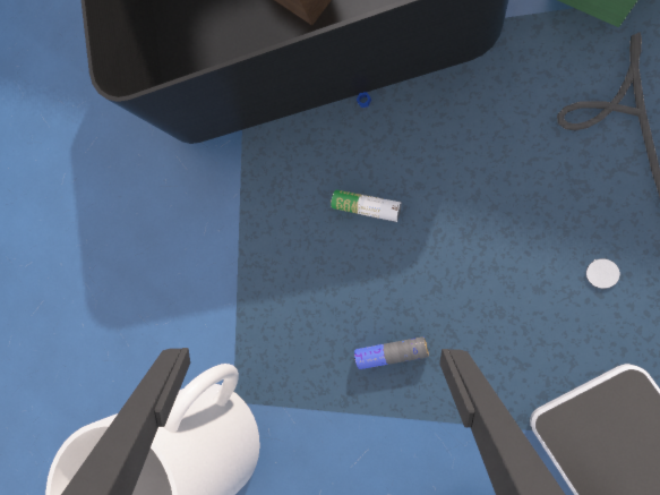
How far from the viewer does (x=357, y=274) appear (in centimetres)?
32.9

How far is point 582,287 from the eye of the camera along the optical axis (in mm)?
292

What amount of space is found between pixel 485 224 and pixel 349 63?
0.144m

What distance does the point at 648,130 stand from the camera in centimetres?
28.7

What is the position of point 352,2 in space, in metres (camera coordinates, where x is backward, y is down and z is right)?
(-0.347, -0.192, 0.018)

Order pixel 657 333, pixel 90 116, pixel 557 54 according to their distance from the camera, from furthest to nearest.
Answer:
pixel 90 116 > pixel 557 54 > pixel 657 333

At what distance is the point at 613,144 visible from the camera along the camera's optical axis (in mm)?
295

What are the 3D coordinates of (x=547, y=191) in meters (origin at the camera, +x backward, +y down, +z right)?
(-0.302, -0.038, 0.147)

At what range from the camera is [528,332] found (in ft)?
0.975

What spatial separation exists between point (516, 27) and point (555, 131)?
0.081 meters

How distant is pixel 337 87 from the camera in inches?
12.81

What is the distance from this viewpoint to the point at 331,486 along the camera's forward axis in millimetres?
320

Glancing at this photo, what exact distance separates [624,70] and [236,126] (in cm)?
27.9

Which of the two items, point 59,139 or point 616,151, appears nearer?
point 616,151

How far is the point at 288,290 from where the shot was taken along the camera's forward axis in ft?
1.121

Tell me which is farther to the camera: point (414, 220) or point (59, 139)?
point (59, 139)

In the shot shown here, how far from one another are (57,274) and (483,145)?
382 mm
